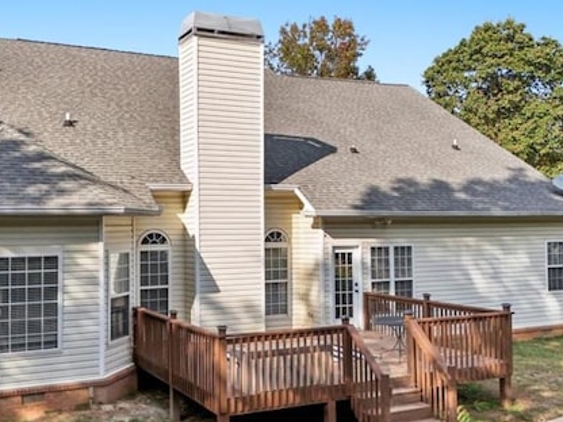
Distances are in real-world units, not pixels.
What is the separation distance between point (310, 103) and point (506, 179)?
5.75 m

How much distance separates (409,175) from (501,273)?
3410mm

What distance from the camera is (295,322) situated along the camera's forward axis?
508 inches

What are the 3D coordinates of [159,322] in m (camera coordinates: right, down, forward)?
(-2.03, 1.85, 9.55)

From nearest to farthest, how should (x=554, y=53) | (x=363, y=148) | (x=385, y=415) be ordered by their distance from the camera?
(x=385, y=415) < (x=363, y=148) < (x=554, y=53)

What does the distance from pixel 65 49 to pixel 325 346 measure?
36.7 feet

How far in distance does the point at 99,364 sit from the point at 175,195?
3.78 metres

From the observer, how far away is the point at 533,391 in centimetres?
1106

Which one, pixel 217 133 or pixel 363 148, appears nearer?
pixel 217 133

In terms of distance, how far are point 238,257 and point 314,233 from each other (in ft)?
6.55

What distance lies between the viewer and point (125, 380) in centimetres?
998

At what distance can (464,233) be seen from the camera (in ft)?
48.9

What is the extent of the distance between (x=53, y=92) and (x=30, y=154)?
3795mm

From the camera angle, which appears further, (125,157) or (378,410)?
(125,157)

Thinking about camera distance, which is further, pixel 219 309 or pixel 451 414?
pixel 219 309

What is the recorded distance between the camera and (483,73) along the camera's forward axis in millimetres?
32293

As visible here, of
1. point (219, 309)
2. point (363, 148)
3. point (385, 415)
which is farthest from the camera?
point (363, 148)

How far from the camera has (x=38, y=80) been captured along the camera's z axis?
13495 mm

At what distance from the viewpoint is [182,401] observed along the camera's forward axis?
976 cm

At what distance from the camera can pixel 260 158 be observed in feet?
38.6

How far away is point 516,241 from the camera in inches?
618

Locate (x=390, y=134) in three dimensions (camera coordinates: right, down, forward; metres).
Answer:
(3.01, -2.13, 16.76)

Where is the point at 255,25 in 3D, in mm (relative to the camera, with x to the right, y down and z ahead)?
(-547, -3769, 11900)
